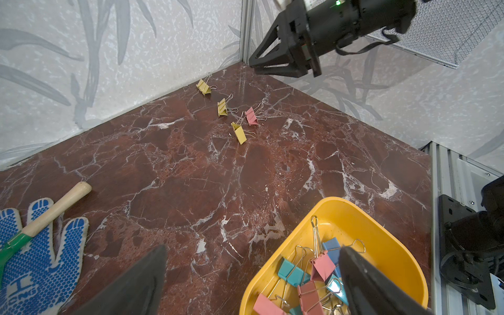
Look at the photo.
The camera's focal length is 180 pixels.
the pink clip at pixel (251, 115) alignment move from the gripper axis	right: 0.001 m / down: 0.040 m
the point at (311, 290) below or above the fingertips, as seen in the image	below
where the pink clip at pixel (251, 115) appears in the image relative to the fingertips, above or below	above
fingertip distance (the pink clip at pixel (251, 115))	0.427 m
